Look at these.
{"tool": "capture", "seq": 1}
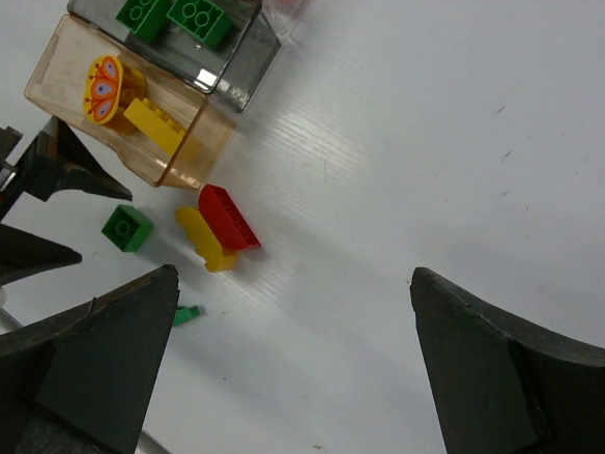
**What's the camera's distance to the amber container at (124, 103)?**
around 36.7 cm

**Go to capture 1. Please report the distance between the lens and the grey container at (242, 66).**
around 32.2 cm

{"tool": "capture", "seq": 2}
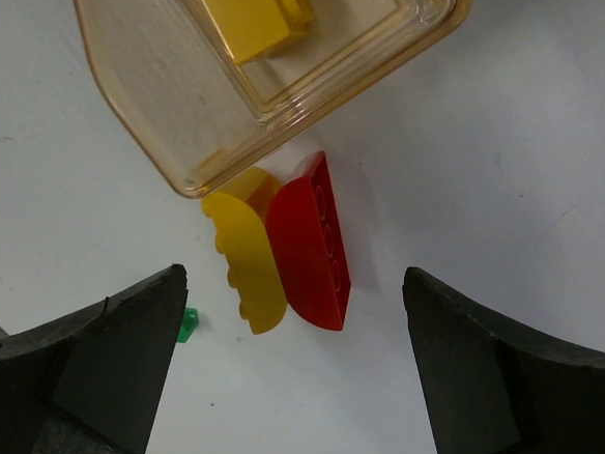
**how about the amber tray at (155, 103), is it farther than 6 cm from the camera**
yes

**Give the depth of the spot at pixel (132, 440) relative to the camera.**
around 10.8 cm

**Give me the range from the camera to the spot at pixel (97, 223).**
around 19.9 cm

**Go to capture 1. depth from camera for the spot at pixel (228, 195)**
around 36.4 cm

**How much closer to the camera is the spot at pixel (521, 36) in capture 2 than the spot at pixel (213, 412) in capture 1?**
23.3 cm

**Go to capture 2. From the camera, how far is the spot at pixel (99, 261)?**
around 21.0 cm

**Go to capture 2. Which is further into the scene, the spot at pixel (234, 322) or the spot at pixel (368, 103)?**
the spot at pixel (234, 322)

